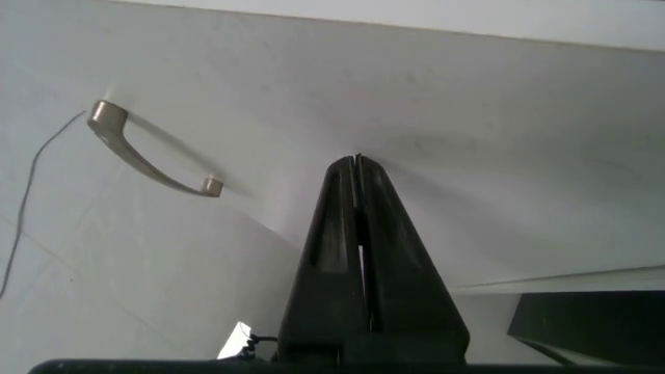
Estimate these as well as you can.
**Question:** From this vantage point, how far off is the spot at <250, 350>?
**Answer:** 0.69 metres

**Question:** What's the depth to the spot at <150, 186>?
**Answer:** 0.86 metres

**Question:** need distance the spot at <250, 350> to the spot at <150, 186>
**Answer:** 0.47 metres

